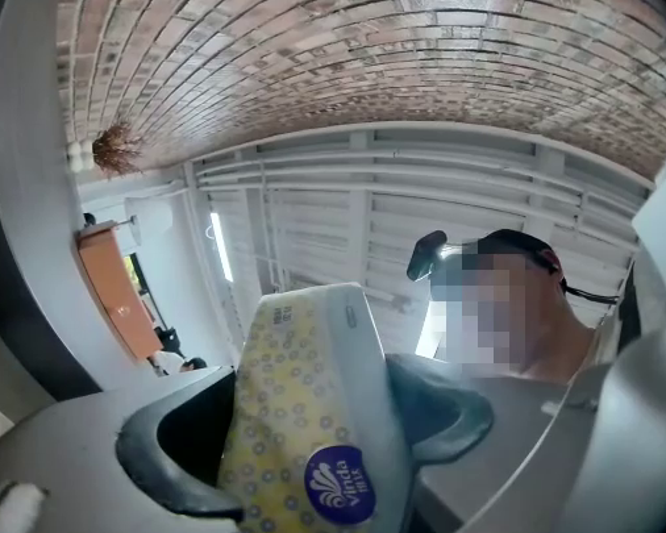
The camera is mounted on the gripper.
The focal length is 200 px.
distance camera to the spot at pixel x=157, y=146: 1095 mm
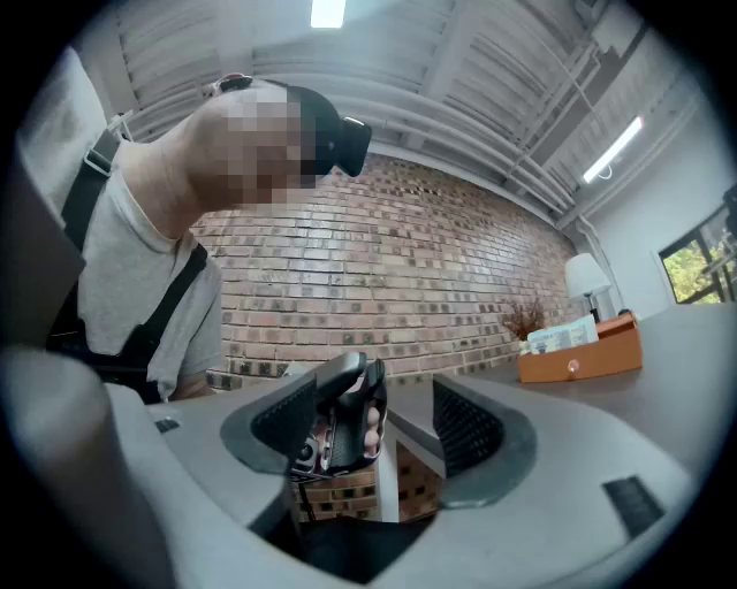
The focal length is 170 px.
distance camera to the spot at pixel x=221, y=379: 450 mm
